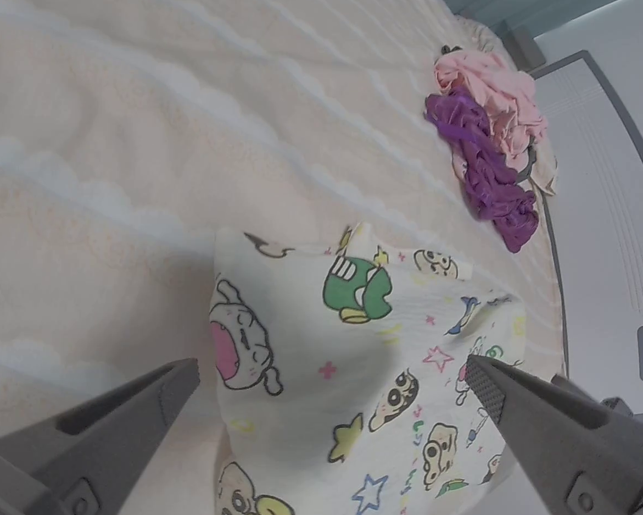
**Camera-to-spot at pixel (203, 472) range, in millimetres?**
~119 millimetres

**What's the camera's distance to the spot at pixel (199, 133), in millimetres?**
~143 millimetres

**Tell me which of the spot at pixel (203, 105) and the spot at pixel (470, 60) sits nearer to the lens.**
the spot at pixel (203, 105)

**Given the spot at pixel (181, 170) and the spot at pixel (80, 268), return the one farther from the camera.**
the spot at pixel (181, 170)

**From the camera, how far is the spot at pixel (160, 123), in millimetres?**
~129 millimetres

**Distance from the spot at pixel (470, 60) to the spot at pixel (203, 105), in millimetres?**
~556 millimetres

